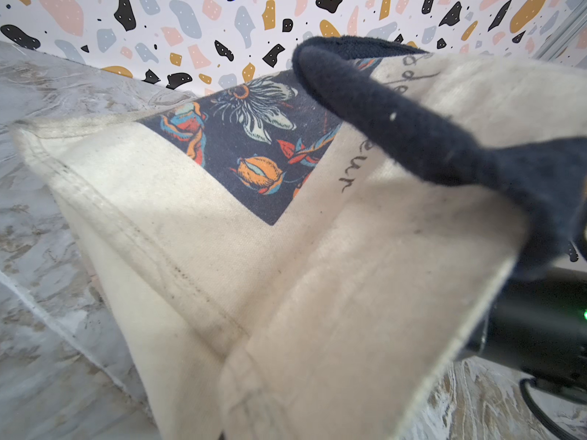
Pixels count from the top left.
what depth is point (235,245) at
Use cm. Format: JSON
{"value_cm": 11.7}

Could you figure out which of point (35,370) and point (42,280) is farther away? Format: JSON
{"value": "point (42,280)"}

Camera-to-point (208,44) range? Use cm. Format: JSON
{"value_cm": 46.4}

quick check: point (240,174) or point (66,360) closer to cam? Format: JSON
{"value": "point (240,174)"}

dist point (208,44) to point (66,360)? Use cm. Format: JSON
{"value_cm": 50.6}

